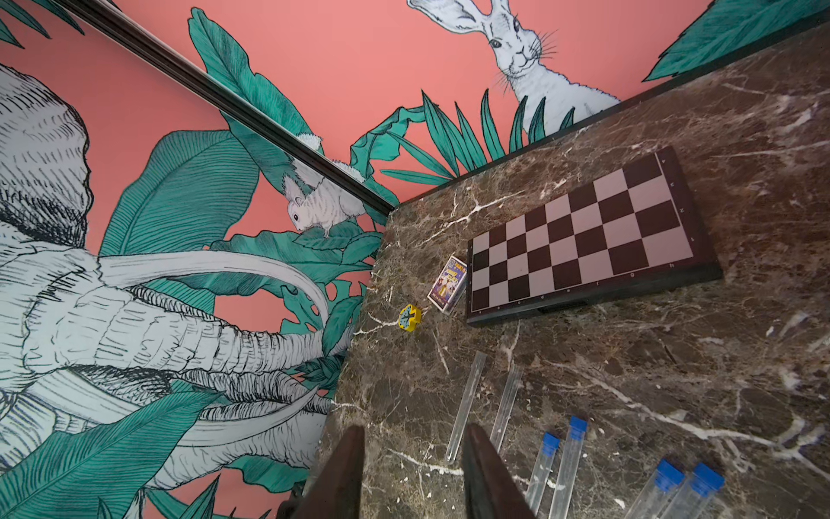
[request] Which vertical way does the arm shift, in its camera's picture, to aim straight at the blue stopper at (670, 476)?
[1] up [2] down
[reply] 2
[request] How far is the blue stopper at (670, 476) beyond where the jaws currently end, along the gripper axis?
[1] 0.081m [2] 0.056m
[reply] 1
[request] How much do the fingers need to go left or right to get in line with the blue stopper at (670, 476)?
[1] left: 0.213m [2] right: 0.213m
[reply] 2
